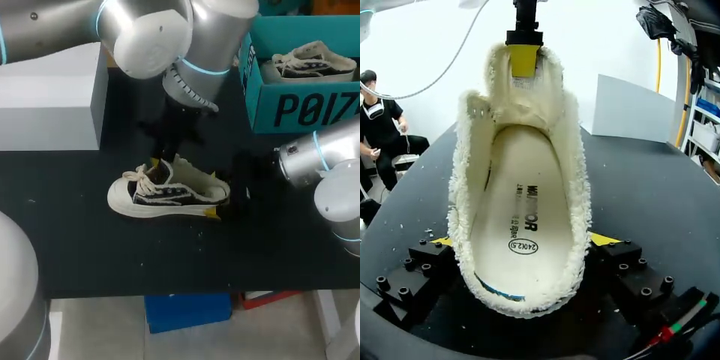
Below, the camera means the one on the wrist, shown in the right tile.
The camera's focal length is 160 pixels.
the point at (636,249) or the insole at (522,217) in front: the point at (636,249)
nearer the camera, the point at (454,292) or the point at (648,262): the point at (454,292)
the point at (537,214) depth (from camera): 4.0 inches
